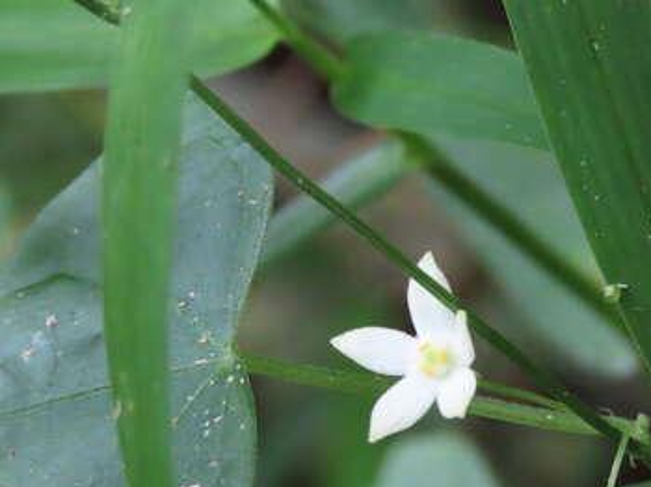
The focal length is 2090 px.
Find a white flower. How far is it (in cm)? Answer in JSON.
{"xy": [417, 359], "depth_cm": 22.4}
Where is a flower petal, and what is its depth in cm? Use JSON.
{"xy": [378, 348], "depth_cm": 22.7}
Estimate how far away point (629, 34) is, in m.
0.215
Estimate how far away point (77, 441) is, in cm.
23.4
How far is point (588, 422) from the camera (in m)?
0.214
